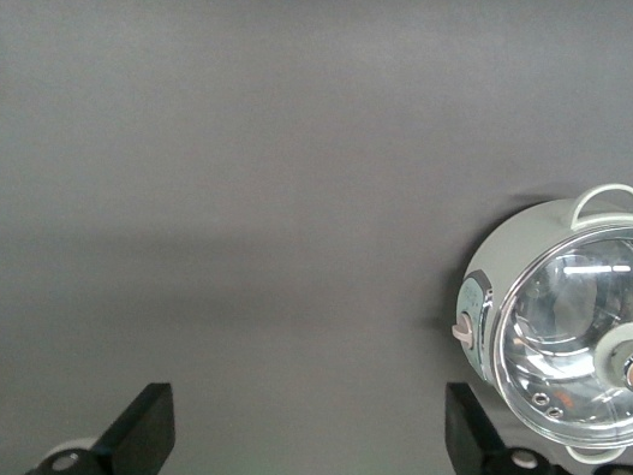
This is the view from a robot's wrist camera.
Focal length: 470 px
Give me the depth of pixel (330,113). Close to 53.1 centimetres.
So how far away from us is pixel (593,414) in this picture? 47.3 centimetres, roughly.
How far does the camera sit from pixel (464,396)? Close to 13.6 centimetres.
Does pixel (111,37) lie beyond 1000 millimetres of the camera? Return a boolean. false
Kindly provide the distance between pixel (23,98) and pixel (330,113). Estimated: 35.5 centimetres.
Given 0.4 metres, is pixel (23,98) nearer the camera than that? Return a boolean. false
